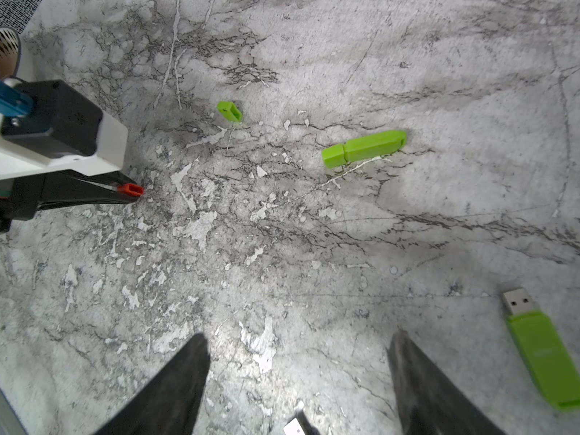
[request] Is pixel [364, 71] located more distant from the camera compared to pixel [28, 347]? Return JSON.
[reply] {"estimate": false}
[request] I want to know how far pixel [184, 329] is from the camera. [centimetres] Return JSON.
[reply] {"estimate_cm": 21.5}
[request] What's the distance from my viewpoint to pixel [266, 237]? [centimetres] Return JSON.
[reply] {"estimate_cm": 21.0}
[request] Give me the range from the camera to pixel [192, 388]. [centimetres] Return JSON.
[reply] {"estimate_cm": 8.6}
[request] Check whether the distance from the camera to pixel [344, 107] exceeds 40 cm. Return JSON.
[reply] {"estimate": false}
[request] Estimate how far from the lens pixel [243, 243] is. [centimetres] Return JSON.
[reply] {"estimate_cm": 21.6}
